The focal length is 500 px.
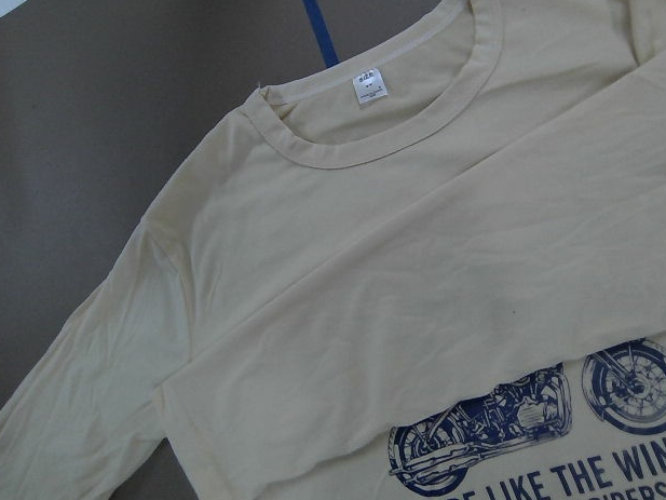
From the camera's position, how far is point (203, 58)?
16.16 inches

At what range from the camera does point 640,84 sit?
0.290 m

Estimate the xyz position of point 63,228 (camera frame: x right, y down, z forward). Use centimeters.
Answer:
(-23.4, -1.9, 43.3)

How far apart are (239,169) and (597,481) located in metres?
0.309

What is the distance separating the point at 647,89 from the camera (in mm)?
289

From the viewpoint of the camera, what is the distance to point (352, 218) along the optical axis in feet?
1.139

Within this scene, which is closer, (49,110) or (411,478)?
(411,478)

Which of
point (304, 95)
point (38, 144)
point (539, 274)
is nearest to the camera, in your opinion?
point (539, 274)

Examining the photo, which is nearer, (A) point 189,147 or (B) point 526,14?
(B) point 526,14

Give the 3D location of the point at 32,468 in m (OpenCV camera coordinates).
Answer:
(-0.243, 0.177, 0.404)

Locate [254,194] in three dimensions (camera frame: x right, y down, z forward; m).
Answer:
(-0.059, -0.041, 0.375)

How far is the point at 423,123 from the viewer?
13.42 inches

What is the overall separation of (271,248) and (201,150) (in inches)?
3.97

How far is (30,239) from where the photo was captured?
1.454 feet

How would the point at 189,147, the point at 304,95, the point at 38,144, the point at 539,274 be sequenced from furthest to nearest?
the point at 38,144 → the point at 189,147 → the point at 304,95 → the point at 539,274

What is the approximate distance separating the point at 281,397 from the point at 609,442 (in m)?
0.201

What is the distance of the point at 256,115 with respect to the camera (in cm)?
37.8

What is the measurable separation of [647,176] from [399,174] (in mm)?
146

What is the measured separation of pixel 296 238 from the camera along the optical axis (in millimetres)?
359

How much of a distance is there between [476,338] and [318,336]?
4.08 inches

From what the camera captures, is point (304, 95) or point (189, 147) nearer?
point (304, 95)

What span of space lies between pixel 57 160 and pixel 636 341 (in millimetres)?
468

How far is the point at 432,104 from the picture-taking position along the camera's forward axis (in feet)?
1.113
